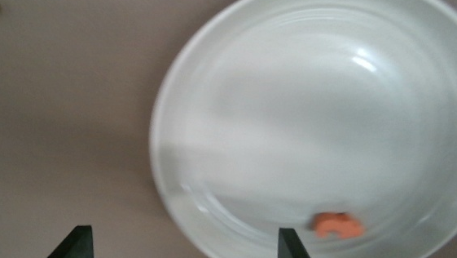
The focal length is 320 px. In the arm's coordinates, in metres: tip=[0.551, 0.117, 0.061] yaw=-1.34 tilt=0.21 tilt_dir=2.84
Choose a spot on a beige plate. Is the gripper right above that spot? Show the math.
Beige plate: at (215, 69)
Spot straight below the gripper: (200, 184)
Error right in the picture ≈ 0.011 m
Error up in the picture ≈ 0.079 m
Picture right, in the arm's axes = (cos(yaw), sin(yaw)) = (cos(-1.34), sin(-1.34)) = (0.229, -0.973)
Picture up, in the arm's axes = (-sin(yaw), cos(yaw)) = (0.973, 0.229)
Move = error right × picture right + error up × picture up = 0.011 × (0.229, -0.973) + 0.079 × (0.973, 0.229) = (0.079, 0.007) m
New position = tip + move = (0.551, 0.117) + (0.079, 0.007) = (0.630, 0.124) m
Length of the move = √(0.079² + 0.007²) = 0.079 m
Lined up (within 0.02 m)? 0.079 ≥ 0.02, so no
